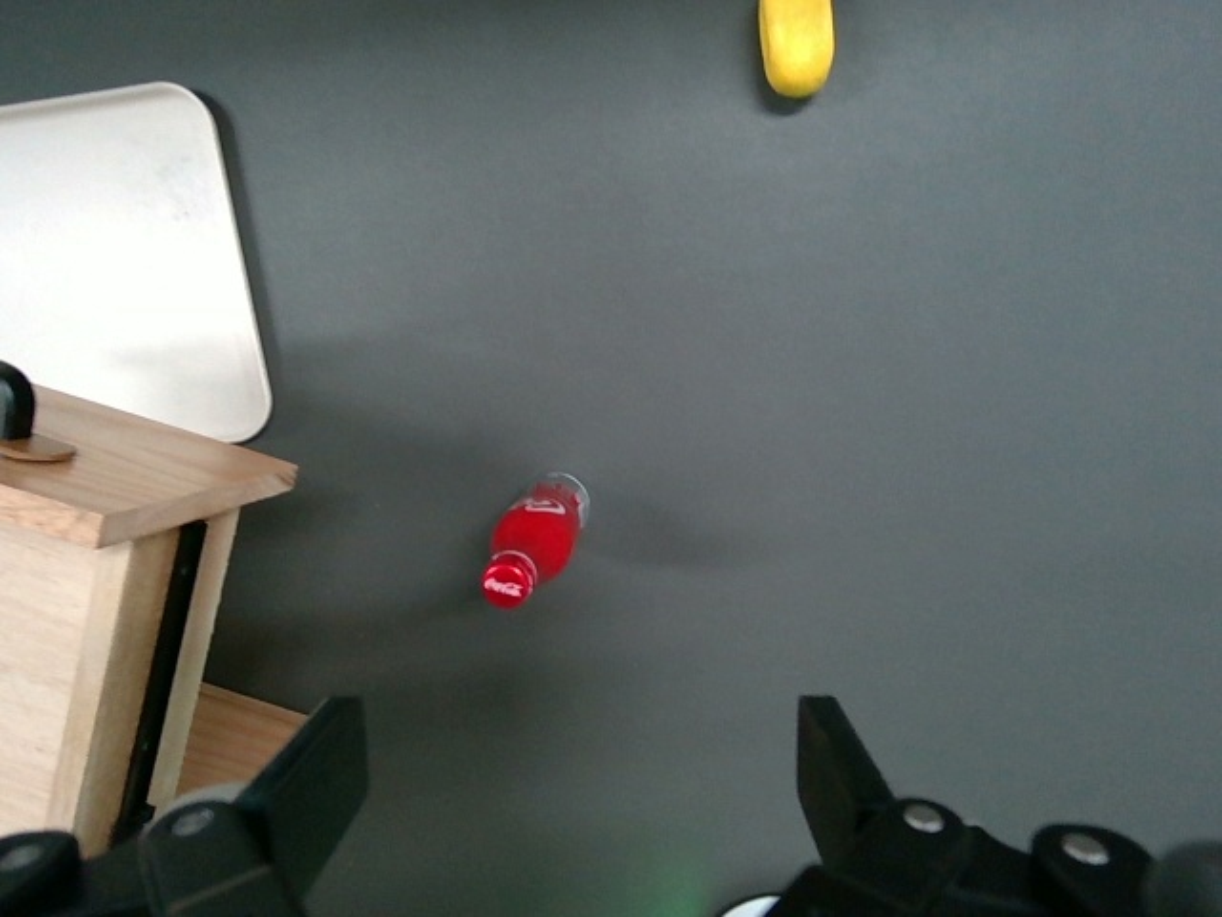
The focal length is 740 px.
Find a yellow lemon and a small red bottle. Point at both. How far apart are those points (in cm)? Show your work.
Yellow lemon: pixel (797, 44), depth ≈ 47.5 cm
Small red bottle: pixel (531, 545), depth ≈ 43.9 cm
Difference in the image plane ≈ 36.2 cm
Depth difference = 47.5 - 43.9 = 3.6 cm
Distance = sqrt(difference in the image plane^2 + depth difference^2) = sqrt(36.2^2 + 3.6^2) = 36.4 cm
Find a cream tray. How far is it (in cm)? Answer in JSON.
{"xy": [115, 268], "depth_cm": 56.9}
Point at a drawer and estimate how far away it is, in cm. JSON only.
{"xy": [96, 574], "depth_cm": 29.3}
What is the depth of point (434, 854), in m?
0.651
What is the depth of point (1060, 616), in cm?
59.2
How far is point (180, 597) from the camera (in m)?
0.338
